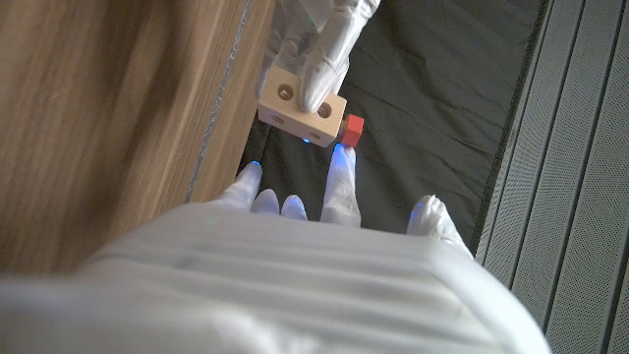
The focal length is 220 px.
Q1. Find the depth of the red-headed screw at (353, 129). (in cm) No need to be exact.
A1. 14 cm

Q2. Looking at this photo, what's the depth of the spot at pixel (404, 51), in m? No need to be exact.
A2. 0.69 m

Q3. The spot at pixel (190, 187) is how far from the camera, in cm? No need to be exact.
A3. 35 cm

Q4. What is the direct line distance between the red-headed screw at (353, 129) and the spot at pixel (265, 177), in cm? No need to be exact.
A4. 51 cm

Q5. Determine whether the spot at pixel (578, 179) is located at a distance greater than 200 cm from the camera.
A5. no

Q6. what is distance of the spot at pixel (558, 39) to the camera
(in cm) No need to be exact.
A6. 141 cm

